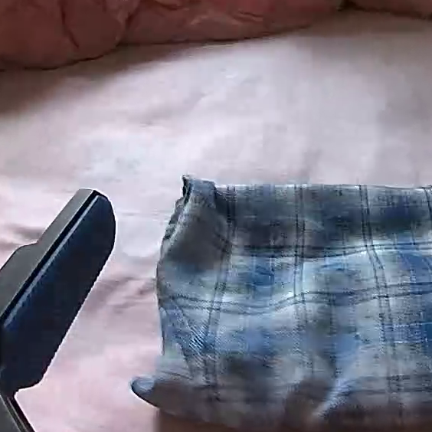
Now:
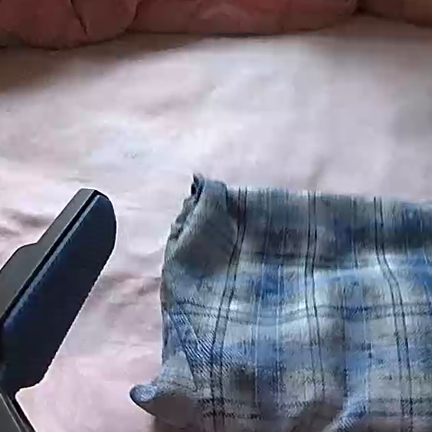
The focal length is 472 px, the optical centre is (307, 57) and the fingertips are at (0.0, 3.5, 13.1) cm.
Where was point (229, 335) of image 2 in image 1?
[221, 325]
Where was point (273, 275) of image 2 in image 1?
[264, 267]
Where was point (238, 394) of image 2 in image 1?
[231, 380]
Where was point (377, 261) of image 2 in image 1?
[364, 247]
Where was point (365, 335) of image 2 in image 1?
[352, 317]
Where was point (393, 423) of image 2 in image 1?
[381, 401]
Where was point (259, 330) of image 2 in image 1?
[250, 319]
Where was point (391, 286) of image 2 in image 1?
[376, 270]
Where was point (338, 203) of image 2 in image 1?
[324, 193]
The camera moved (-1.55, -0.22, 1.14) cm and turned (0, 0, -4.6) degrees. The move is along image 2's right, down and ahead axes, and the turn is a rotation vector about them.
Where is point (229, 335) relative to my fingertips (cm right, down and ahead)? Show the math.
Same point in image 1: (221, 325)
Lens distortion: too large to triangulate
Estimated depth ≈ 18.2 cm
Right of the camera ≈ -3.5 cm
Down from the camera ≈ 12.4 cm
Offset = (right, down, depth) - fingertips = (-3.5, 12.4, 18.2) - (0.0, 3.5, 13.1) = (-3.5, 8.9, 5.1) cm
Is that point where the fingertips would close? no
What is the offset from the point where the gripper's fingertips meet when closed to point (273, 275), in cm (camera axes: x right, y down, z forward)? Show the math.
Same point in image 1: (264, 267)
Lens distortion: too large to triangulate
Estimated depth ≈ 23.6 cm
Right of the camera ≈ -1.8 cm
Down from the camera ≈ 11.8 cm
Offset = (right, down, depth) - fingertips = (-1.8, 11.8, 23.6) - (0.0, 3.5, 13.1) = (-1.8, 8.3, 10.5) cm
Is that point where the fingertips would close? no
